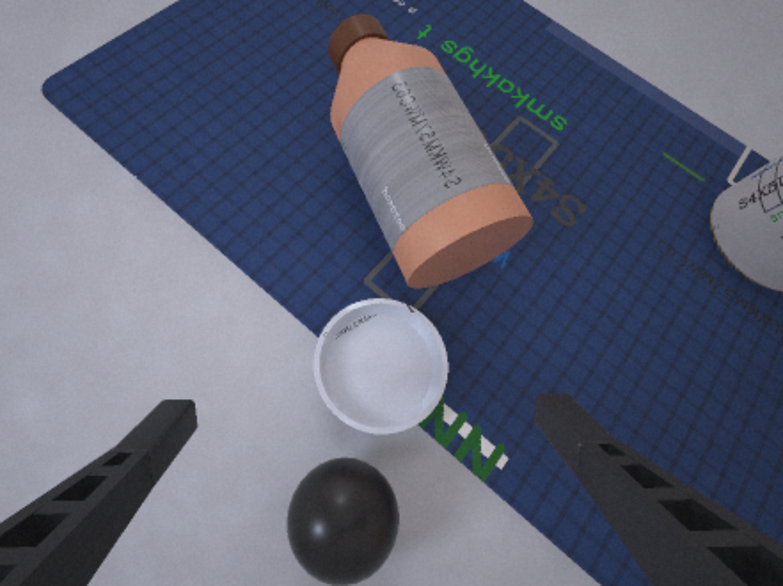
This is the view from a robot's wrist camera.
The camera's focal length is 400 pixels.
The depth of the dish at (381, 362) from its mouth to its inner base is 9 millimetres.
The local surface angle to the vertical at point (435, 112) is 87°.
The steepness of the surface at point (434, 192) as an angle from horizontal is 29°.
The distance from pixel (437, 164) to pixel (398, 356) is 83 millimetres.
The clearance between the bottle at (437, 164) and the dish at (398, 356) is 8 millimetres.
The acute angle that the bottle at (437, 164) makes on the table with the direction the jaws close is 68°.
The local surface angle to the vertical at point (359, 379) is 90°.
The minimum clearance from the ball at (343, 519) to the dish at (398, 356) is 11 millimetres.
